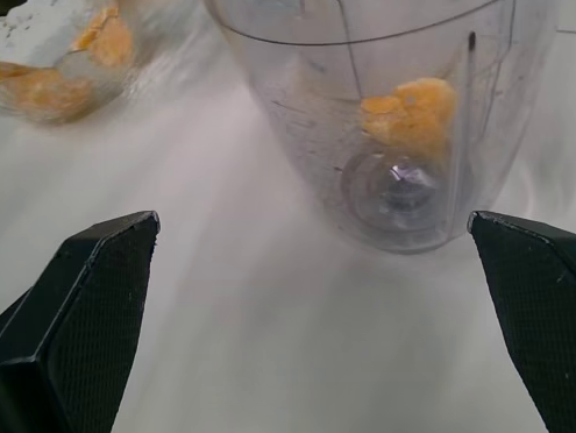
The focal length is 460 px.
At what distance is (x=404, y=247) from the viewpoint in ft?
0.819

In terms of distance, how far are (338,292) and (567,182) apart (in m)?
0.130

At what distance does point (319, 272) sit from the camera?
26.1 cm

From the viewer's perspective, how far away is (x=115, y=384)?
0.075 metres

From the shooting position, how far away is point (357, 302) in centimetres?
24.5

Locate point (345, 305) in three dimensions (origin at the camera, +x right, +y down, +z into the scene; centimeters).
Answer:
(3.0, 4.7, 24.7)

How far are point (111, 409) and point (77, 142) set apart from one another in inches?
14.59

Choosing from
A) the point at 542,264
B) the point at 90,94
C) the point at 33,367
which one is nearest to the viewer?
the point at 33,367

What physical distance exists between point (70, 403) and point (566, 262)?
74mm

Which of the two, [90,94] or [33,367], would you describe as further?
[90,94]

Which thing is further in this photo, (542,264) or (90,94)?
(90,94)

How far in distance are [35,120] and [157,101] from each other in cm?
12.9

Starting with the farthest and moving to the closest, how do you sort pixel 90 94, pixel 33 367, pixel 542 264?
pixel 90 94 > pixel 542 264 > pixel 33 367

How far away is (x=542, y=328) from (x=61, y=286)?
0.075m

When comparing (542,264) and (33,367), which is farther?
(542,264)

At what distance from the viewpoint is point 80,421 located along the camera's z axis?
0.064 metres

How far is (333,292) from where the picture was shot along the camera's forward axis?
253 millimetres

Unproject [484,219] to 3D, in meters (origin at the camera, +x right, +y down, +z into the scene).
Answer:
(0.042, 0.001, 0.099)

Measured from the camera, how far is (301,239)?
27.6 centimetres

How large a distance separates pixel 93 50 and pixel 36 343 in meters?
0.404

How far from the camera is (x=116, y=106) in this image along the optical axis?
404 millimetres

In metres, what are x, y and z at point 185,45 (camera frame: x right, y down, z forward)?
(-0.096, -0.160, 0.422)

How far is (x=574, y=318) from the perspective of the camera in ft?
0.227
